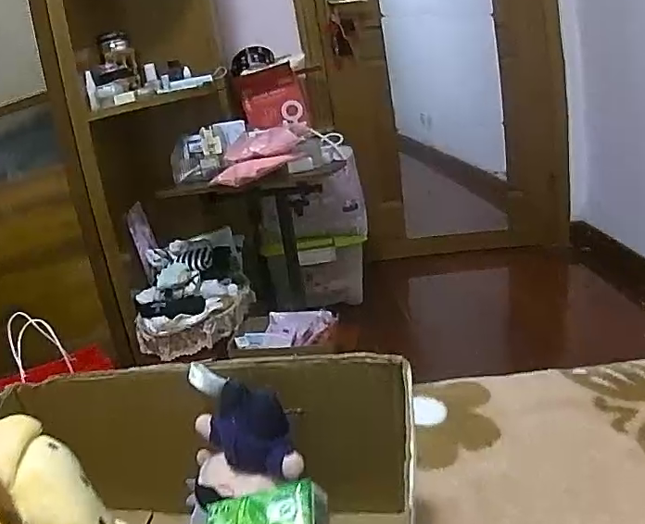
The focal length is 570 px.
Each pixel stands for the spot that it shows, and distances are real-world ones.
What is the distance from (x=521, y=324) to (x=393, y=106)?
0.835 metres

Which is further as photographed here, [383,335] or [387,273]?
[387,273]

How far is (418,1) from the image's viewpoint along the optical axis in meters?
1.830

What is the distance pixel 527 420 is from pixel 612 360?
3.776 ft

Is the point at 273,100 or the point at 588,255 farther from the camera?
the point at 588,255

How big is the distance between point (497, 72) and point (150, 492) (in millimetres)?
1938

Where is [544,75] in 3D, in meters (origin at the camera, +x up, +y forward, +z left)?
(0.708, 1.892, -0.794)

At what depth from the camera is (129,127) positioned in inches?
57.13

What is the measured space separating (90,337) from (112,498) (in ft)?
3.951

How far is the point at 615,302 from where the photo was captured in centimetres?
166.3

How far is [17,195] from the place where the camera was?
4.408ft

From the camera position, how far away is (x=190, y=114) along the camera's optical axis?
147.0cm

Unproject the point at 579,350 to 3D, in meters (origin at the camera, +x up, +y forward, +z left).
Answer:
(-0.203, 1.417, -0.692)

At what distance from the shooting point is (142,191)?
1.507m

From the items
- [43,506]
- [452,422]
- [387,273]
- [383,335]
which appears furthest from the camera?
[387,273]

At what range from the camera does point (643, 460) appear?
32.5 cm

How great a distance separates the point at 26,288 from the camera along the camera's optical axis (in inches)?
55.24

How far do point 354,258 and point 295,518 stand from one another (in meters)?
1.436

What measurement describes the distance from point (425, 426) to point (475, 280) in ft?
5.101

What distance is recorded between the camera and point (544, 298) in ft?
5.660

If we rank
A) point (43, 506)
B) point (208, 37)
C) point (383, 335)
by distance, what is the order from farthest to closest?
1. point (383, 335)
2. point (208, 37)
3. point (43, 506)

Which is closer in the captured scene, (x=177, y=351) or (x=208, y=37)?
(x=177, y=351)

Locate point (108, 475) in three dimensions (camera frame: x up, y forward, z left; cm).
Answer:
(-13.4, 33.2, 13.8)
